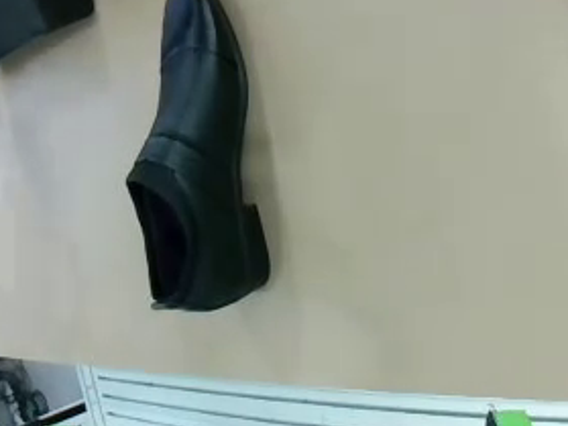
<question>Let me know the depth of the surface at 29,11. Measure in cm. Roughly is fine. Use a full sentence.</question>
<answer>The surface at 29,11 has a depth from the camera of 67 centimeters.</answer>
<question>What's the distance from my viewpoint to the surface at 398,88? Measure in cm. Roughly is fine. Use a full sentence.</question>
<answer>The camera's distance to the surface at 398,88 comes out to 50 centimeters.</answer>
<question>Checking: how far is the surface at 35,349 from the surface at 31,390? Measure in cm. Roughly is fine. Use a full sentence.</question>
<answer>Measured in 3D, the distance from the surface at 35,349 to the surface at 31,390 is 256 centimeters.</answer>
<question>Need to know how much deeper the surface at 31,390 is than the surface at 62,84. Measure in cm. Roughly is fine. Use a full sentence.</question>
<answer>How much farther the surface at 31,390 is than the surface at 62,84 from the camera: 250 centimeters.</answer>
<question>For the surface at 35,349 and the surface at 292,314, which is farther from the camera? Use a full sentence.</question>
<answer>Comparing the surface at 35,349 with the surface at 292,314, the object at greater depth is the surface at 35,349.</answer>
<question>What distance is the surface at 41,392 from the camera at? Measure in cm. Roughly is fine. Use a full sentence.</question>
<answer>Relative to the camera, the surface at 41,392 sits at a depth of 322 centimeters.</answer>
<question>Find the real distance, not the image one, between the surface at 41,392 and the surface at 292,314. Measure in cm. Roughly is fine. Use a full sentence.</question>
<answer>The segment joining the surface at 41,392 and the surface at 292,314 has a length of 294 centimeters.</answer>
